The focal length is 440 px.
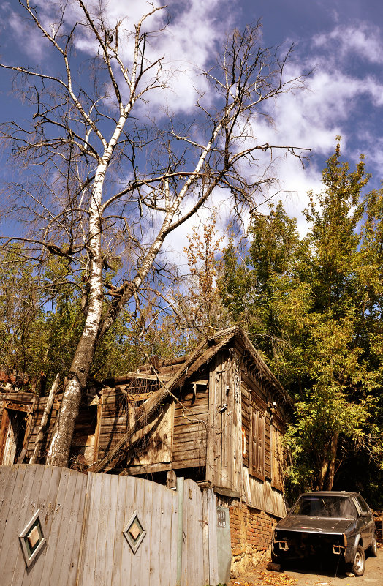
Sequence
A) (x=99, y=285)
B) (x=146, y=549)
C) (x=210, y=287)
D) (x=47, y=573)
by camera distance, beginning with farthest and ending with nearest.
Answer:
(x=210, y=287)
(x=99, y=285)
(x=146, y=549)
(x=47, y=573)

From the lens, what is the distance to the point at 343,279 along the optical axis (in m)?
16.6

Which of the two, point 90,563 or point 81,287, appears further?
point 81,287

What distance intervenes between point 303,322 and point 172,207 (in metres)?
6.40

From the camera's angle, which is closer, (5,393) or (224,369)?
(224,369)

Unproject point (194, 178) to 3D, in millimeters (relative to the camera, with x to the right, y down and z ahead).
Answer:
(87, -3015, 11633)

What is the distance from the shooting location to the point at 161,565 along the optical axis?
6.07 m

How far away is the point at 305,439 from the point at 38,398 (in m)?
8.33

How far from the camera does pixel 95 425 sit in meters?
12.1

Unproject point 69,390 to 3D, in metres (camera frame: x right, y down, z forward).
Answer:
(-2.34, 1.86, 8.40)

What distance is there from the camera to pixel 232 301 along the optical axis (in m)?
20.5

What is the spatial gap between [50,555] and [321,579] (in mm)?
5944

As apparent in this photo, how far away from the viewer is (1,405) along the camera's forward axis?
12.6 metres

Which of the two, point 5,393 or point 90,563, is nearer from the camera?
point 90,563

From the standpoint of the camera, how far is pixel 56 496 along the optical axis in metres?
4.81

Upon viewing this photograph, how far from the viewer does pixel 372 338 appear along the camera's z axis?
14.9 meters

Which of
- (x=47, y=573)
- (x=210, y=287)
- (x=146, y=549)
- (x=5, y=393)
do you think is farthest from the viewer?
(x=210, y=287)

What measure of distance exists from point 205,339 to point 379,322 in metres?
7.78

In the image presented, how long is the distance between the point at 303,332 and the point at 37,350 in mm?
13140

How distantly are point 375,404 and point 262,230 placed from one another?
8045mm

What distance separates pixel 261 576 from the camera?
28.3ft

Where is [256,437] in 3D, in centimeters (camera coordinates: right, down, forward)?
(179, 395, 1205)

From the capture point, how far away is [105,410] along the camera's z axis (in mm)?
11836
